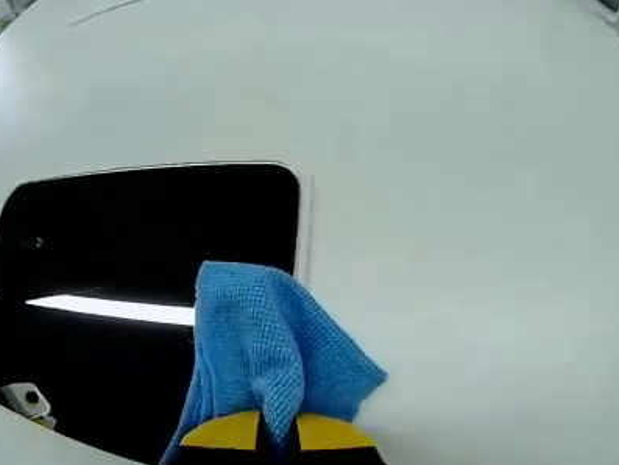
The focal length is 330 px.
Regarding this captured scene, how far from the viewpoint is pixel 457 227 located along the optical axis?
162 millimetres

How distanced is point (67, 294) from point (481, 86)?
0.316 m

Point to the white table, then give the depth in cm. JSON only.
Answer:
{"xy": [490, 153], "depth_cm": 18.5}

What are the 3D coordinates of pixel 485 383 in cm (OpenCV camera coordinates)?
(8.6, 6.7, 12.7)

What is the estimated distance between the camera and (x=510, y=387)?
12.5cm

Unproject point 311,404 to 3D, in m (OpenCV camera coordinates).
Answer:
(0.002, 0.060, 0.104)

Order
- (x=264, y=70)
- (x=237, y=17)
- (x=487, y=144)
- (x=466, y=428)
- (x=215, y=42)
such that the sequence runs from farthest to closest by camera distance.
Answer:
1. (x=237, y=17)
2. (x=215, y=42)
3. (x=264, y=70)
4. (x=487, y=144)
5. (x=466, y=428)

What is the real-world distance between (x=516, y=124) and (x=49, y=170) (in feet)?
1.145

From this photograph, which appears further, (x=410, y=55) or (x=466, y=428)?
(x=410, y=55)

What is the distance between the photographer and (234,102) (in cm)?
20.2

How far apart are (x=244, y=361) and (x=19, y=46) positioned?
0.662 m

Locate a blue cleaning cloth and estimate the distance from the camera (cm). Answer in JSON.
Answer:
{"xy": [268, 345], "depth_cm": 10.2}

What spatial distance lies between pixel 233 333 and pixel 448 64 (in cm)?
25.5

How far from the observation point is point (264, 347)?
0.336 ft

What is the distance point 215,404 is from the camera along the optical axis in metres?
0.099

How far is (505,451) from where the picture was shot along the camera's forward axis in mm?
111

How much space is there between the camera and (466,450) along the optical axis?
0.113 m

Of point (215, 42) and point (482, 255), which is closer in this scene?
point (482, 255)

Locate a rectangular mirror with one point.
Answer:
(131, 278)

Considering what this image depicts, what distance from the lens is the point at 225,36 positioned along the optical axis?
0.806 ft
